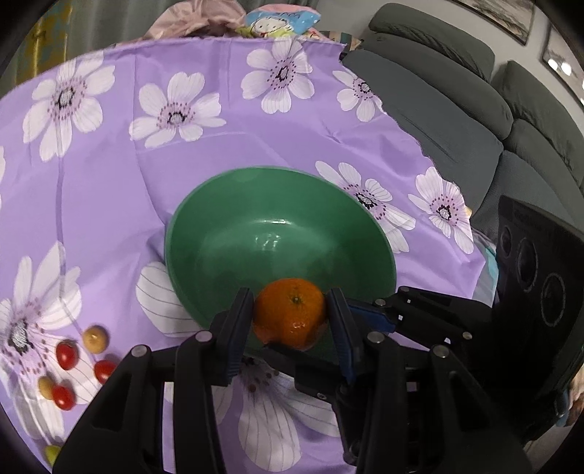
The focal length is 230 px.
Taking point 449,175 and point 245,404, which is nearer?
point 245,404

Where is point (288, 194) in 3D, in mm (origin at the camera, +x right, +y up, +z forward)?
(-6, 53, 268)

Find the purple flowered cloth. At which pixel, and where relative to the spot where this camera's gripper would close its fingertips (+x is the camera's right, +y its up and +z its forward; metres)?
[182, 182], offset (-0.164, 0.118, 0.165)

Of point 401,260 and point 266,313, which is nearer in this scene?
point 266,313

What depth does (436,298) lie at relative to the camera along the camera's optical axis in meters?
0.13

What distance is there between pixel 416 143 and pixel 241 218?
1.683 feet

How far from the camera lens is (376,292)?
0.20m

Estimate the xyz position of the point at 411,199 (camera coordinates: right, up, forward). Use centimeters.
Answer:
(30.4, 10.0, 51.0)

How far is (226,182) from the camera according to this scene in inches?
8.84

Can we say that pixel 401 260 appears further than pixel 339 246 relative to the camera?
Yes

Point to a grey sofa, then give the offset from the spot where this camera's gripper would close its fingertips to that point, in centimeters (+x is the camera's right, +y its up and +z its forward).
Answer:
[456, 120], offset (53.5, 42.0, 38.1)

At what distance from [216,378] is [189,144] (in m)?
0.41

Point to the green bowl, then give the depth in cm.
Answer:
[204, 218], 21.9 cm

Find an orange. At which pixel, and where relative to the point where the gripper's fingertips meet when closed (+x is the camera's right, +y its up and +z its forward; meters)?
(289, 311), offset (-0.001, -0.001, -0.025)

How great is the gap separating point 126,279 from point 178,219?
87 millimetres

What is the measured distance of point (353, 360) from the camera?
69mm

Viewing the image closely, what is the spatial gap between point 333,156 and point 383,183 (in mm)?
139

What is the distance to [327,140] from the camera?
56.7cm

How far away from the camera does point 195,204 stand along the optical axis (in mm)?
197

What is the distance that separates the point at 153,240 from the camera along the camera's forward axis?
0.651ft

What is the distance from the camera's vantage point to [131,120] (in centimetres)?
34.3
